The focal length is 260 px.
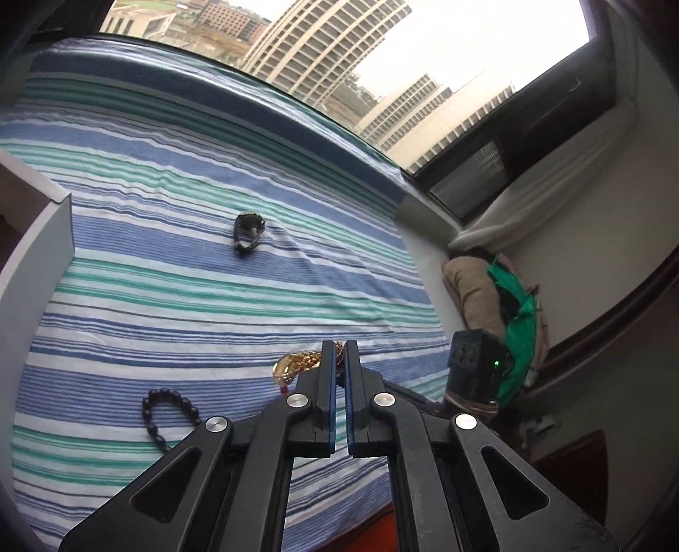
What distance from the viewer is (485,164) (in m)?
1.036

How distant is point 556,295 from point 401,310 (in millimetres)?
1053

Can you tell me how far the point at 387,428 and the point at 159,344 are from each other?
0.273 meters

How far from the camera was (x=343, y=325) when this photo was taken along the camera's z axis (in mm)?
460

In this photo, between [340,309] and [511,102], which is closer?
[340,309]

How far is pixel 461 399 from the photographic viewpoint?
0.183 meters

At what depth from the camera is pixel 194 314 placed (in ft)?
0.942

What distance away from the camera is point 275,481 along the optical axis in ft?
0.155

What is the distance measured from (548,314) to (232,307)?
1.435 metres

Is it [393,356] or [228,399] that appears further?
[393,356]

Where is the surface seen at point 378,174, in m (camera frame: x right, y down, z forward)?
(0.131, -0.337, 0.778)

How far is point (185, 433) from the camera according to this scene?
0.206 m

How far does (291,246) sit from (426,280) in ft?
1.852

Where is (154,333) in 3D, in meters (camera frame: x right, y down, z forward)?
(-0.206, 0.059, 0.239)

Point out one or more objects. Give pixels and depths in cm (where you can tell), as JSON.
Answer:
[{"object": "black watch", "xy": [248, 234], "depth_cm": 39.5}, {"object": "white box", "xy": [43, 255]}, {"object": "striped bedsheet", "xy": [212, 306], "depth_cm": 31.2}, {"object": "dark bead bracelet", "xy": [170, 410]}]

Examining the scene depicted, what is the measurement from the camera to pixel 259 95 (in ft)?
1.587

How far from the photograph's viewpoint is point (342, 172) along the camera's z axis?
0.714 metres

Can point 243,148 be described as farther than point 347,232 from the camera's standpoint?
No
